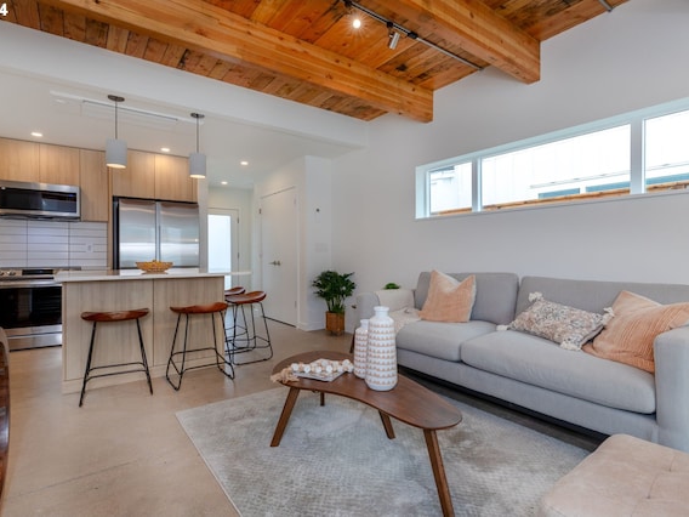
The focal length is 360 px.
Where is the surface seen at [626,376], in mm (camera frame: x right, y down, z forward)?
(1387, 582, 1797)

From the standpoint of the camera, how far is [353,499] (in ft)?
5.23

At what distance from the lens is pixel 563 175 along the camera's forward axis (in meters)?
3.04

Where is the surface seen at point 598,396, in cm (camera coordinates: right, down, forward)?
(128, 69, 184)

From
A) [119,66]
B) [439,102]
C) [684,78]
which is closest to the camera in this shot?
[684,78]

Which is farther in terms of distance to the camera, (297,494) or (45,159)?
(45,159)

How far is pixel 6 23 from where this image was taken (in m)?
2.49

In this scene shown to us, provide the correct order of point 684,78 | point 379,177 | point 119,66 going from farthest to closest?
point 379,177
point 119,66
point 684,78

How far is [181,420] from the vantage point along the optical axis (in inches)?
92.3

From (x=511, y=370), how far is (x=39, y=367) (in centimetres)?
419

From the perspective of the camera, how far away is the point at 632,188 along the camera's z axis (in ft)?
8.59

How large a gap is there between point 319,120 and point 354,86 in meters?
0.96

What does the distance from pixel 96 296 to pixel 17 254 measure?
2.51 m

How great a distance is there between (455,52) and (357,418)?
9.97 ft

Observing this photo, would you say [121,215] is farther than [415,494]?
Yes

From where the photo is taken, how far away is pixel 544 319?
2475mm

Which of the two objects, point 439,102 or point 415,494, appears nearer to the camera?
point 415,494

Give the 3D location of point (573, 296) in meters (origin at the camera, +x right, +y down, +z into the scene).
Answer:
(1.62, 0.27, 2.58)

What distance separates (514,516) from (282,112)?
3.74 m

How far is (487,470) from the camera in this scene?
1813 mm

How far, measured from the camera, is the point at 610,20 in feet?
8.62

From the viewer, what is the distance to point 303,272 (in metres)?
5.15

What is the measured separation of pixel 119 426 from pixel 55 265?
3.40 metres
